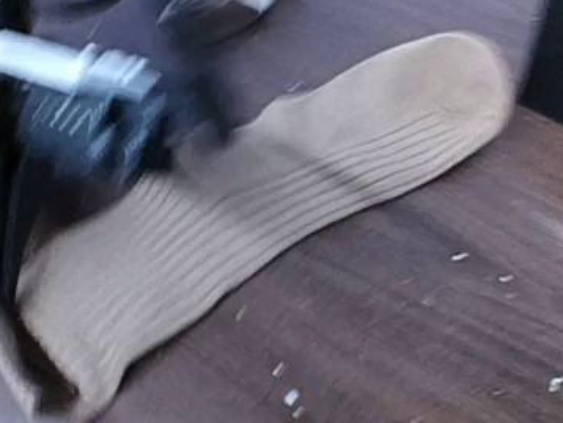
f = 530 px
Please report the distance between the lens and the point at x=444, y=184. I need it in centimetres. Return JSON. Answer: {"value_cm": 23.6}
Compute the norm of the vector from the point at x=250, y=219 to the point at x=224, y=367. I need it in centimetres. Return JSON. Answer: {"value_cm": 6.8}
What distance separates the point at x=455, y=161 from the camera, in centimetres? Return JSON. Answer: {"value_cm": 24.3}
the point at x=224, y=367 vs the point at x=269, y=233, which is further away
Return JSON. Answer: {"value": "point at x=269, y=233"}
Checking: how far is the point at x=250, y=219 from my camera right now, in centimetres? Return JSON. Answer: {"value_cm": 23.8}
